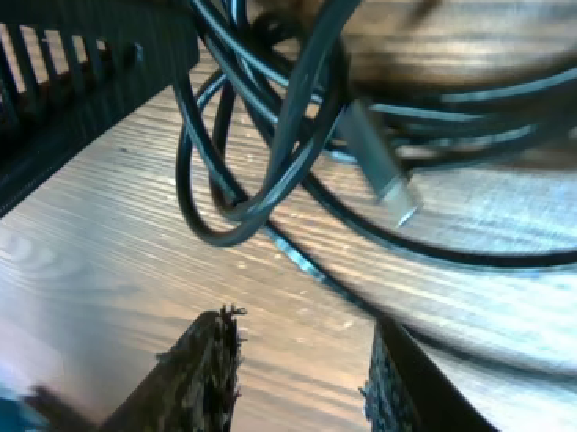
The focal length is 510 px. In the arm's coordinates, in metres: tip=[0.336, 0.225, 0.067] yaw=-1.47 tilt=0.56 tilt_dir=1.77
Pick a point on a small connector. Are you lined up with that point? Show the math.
Small connector: pixel (363, 134)
Going straight down, the gripper lands at: (440, 176)
Gap right in the image ≈ -0.016 m
Gap up in the image ≈ 0.017 m
Image right, in the arm's axes = (cos(yaw), sin(yaw)) = (cos(-1.47), sin(-1.47)) = (0.101, -0.995)
Image up, in the arm's axes = (-sin(yaw), cos(yaw)) = (0.995, 0.101)
Move = gap right × image right + gap up × image up = -0.016 × (0.101, -0.995) + 0.017 × (0.995, 0.101) = (0.015, 0.018) m
New position = tip + move = (0.336, 0.225) + (0.015, 0.018) = (0.351, 0.243) m
Distance to move = √(0.015² + 0.018²) = 0.023 m
Lined up (within 0.02 m)? 0.023 ≥ 0.02, so no
